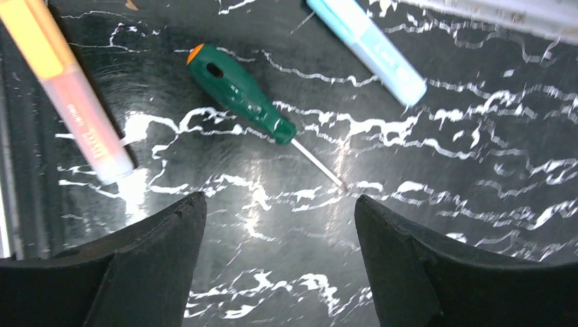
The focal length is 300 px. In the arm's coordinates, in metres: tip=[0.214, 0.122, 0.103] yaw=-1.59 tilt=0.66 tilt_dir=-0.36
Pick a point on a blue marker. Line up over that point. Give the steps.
Blue marker: pixel (342, 13)
Going straight down, the gripper lands at: (252, 160)
Offset right in the image ≈ 0.061 m
Offset up in the image ≈ 0.104 m
Image right, in the arm's axes = (cos(yaw), sin(yaw)) = (cos(-1.59), sin(-1.59)) = (-0.019, -1.000)
Image up, in the arm's axes = (-sin(yaw), cos(yaw)) = (1.000, -0.019)
Move = offset right × image right + offset up × image up = 0.061 × (-0.019, -1.000) + 0.104 × (1.000, -0.019) = (0.103, -0.063) m
Target = tip + move = (0.214, 0.122) + (0.103, -0.063) = (0.317, 0.059) m
Length of the move = √(0.103² + (-0.063)²) = 0.121 m
Lined up already (within 0.02 m)? 0.121 ≥ 0.02, so no
